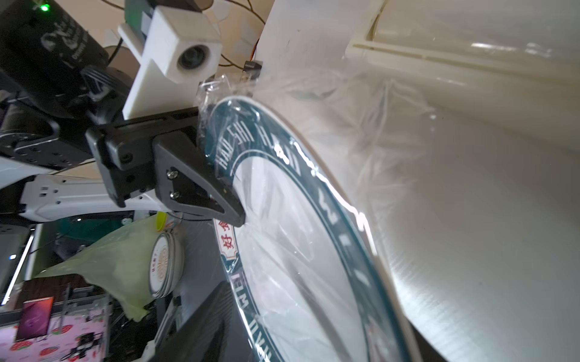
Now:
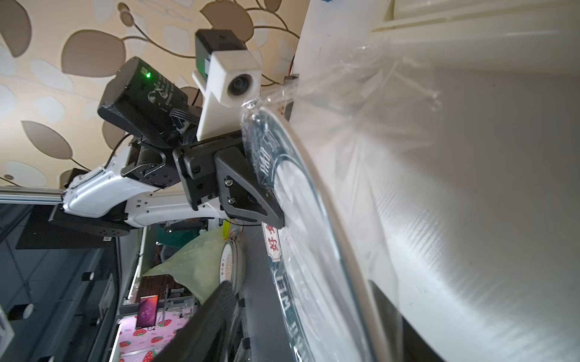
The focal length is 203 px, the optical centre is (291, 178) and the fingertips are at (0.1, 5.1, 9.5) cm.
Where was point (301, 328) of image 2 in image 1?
[263, 326]
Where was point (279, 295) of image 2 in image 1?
[234, 294]
